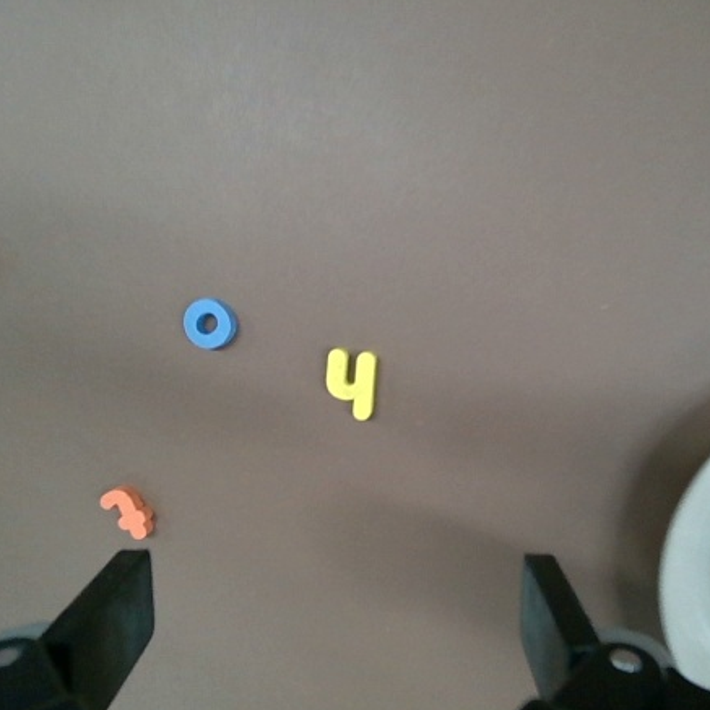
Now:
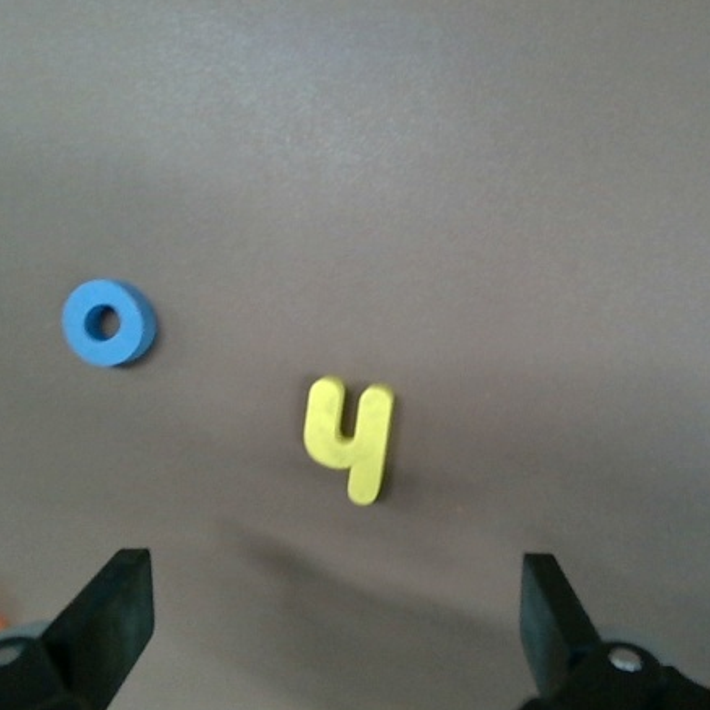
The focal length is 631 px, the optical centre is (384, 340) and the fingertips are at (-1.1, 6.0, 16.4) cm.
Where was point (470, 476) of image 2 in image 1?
[423, 403]
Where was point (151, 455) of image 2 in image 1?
[237, 400]
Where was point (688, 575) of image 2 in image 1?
[547, 461]
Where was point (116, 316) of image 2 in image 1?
[214, 319]
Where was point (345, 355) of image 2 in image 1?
[348, 335]
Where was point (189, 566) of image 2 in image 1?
[262, 465]
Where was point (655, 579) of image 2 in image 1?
[529, 464]
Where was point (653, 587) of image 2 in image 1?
[528, 469]
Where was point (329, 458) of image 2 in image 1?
[341, 394]
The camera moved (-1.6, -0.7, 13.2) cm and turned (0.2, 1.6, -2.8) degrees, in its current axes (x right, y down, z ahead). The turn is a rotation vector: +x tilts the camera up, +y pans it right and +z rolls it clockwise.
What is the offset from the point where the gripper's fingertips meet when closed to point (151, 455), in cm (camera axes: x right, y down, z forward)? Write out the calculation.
In image 1: (237, 400)
Lens distortion: small
Corrected for the turn = (237, 400) rotated by (-0.2, -1.6, 2.8) degrees = (215, 395)
Disparity in x = 215 - 151 = 64 px
Pixels from centre = 215 - 384 = -169 px
Depth = (focal length * move right - pixels from centre * move ahead) / disparity = (631 * (-1.6) - (-169) * 13.2) / 64 = (-1009.6 - (-2230.8)) / 64 = 1221.2 / 64 = 19.1 cm
Right of the camera = (x - centre x) * depth / focal length = (151 - 384) * 19.1 / 631 = -7.1 cm
Down from the camera = (y - centre y) * depth / focal length = (455 - 340) * 19.1 / 631 = 3.5 cm
From the fingertips = (right, down, depth) - fingertips = (-7.1, 3.5, 19.1) - (-1.1, 6.0, 16.4) = (-6.0, -2.5, 2.7) cm
Between the fingers? no
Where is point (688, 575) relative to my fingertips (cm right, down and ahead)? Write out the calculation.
In image 1: (547, 461)
Lens distortion: small
Corrected for the turn = (547, 461) rotated by (-0.2, -1.6, 2.8) degrees = (522, 470)
Disparity in x = 522 - 688 = -166 px
Pixels from centre = 522 - 384 = 138 px
Depth = (focal length * move right - pixels from centre * move ahead) / disparity = (631 * (-1.6) - 138 * 13.2) / (-166) = (-1009.6 - 1821.6) / (-166) = -2831.2 / (-166) = 17.1 cm
Right of the camera = (x - centre x) * depth / focal length = (688 - 384) * 17.1 / 631 = 8.2 cm
Down from the camera = (y - centre y) * depth / focal length = (575 - 340) * 17.1 / 631 = 6.4 cm
From the fingertips = (right, down, depth) - fingertips = (8.2, 6.4, 17.1) - (-1.1, 6.0, 16.4) = (9.3, 0.4, 0.7) cm
Between the fingers? no
